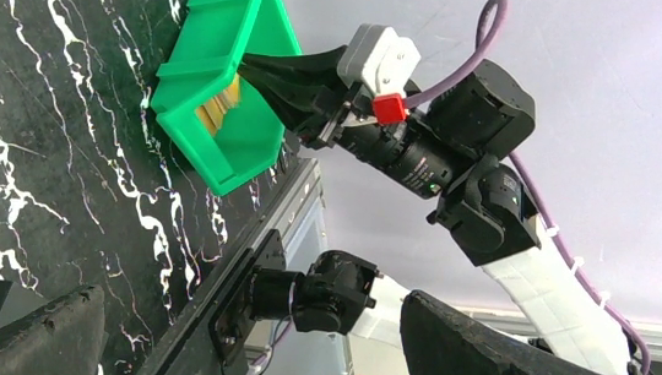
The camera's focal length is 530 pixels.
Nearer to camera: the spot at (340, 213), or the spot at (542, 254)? The spot at (542, 254) is nearer.
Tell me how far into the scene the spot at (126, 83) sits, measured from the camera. 16.7 in, roughly.
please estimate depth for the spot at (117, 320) Depth: 16.1 in.
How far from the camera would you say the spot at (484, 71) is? I'd estimate 17.1 in.
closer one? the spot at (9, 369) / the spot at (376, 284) the spot at (9, 369)
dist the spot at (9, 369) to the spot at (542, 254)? I'd say 18.3 in.
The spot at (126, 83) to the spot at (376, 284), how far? approx 13.4 in
